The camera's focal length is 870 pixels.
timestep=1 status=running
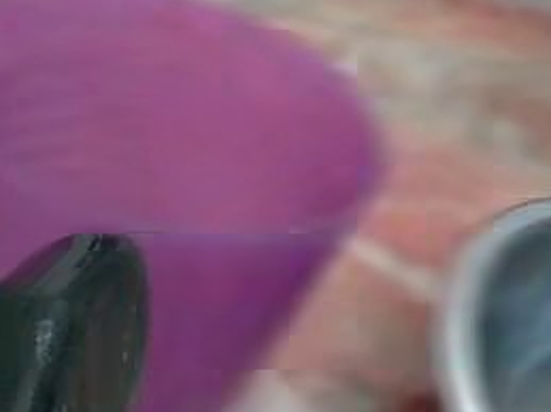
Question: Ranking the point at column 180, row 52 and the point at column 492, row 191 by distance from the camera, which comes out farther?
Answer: The point at column 492, row 191.

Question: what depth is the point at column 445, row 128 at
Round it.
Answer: About 14 in.

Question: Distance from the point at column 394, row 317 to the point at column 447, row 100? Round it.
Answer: About 6 in.

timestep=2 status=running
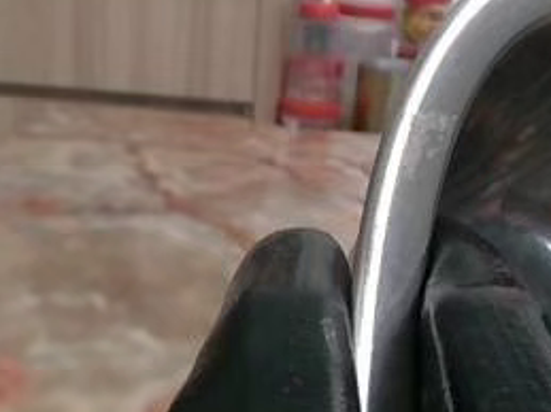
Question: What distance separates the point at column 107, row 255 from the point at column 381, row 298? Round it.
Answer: About 22 in.

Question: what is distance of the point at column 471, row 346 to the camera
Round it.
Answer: About 3 in.

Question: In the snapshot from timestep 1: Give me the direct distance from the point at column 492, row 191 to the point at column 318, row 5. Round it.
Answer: About 6 in.

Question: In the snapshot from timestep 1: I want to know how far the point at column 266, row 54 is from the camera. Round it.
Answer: About 7 in.

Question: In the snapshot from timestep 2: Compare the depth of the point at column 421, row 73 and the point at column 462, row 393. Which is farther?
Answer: The point at column 421, row 73.

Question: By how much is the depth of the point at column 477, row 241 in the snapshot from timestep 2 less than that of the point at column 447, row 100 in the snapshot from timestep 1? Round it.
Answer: 11 in.

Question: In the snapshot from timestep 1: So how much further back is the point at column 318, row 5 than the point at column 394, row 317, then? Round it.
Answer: About 7 in.

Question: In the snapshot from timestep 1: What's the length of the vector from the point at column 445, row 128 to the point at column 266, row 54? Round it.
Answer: About 8 in.

